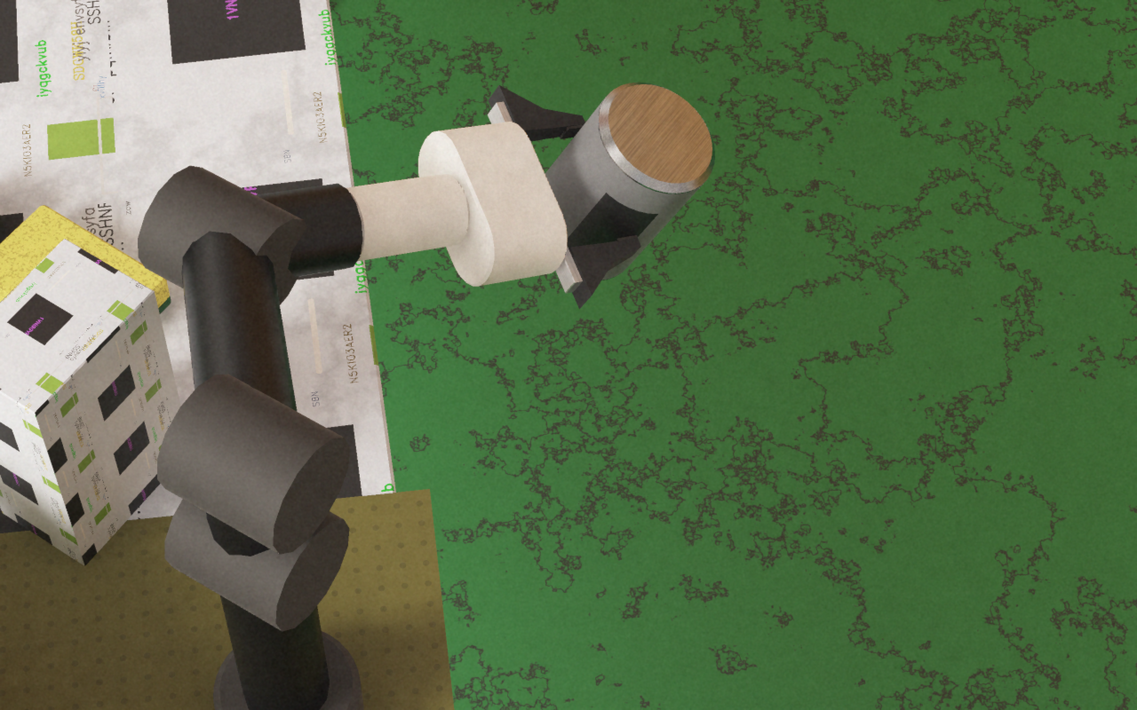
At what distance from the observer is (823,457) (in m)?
2.231

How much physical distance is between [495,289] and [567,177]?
1030mm

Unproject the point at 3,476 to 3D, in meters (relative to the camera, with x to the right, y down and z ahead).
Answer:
(-0.319, 0.068, 1.289)

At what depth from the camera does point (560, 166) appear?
1.323 meters

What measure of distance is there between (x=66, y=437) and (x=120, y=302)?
3.07 inches

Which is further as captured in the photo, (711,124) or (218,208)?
(711,124)

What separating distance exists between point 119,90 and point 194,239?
390mm

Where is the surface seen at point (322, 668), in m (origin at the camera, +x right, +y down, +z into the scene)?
(-0.130, 0.166, 1.207)

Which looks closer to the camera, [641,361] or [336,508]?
[336,508]

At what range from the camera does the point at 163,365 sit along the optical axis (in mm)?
1283

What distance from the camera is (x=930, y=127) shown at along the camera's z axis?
2470 millimetres

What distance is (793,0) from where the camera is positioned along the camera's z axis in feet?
8.440

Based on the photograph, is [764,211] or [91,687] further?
[764,211]

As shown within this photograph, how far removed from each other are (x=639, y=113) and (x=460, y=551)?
94.2cm

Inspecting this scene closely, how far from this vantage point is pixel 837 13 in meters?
2.562

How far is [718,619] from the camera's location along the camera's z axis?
6.983ft

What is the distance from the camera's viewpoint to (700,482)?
2213mm
